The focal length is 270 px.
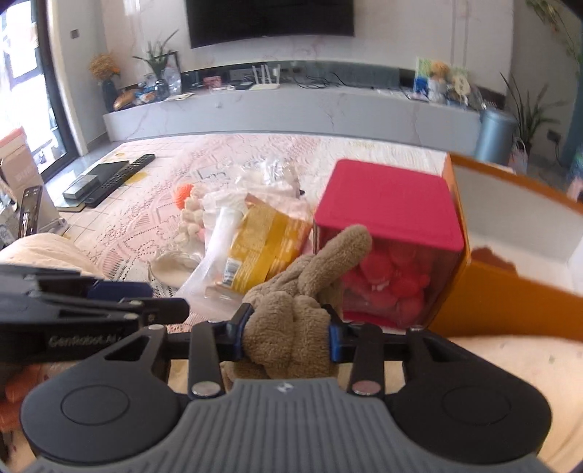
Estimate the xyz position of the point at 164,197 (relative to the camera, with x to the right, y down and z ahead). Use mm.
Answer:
(-227, -87, 458)

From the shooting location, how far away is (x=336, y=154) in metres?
0.54

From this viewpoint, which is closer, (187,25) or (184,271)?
(184,271)

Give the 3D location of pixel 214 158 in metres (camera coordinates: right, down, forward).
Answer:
(-0.164, -0.190, 0.561)

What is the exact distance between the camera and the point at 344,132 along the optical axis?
5.471 feet

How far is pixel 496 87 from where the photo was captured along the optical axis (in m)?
1.26

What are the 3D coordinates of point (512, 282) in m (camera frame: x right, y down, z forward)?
(0.163, 0.027, 0.149)

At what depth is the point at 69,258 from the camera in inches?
8.72

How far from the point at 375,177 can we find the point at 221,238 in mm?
172

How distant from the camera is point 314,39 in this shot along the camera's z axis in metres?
1.46

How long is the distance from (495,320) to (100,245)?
0.53m

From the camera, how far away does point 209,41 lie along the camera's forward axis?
1508 mm

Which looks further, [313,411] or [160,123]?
[160,123]

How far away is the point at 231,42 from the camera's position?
61.96 inches

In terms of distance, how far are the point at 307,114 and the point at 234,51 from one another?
0.78m

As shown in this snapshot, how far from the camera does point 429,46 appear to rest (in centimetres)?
127.0

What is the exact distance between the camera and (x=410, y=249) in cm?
19.0

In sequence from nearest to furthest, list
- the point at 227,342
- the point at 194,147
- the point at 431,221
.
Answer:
the point at 227,342
the point at 431,221
the point at 194,147

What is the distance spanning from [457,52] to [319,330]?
206.7 cm

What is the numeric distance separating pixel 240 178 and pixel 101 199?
352 mm

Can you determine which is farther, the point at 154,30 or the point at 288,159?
the point at 154,30

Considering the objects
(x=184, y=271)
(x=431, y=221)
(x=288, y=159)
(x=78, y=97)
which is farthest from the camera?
(x=78, y=97)

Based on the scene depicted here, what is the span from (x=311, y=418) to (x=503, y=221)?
40.5 centimetres
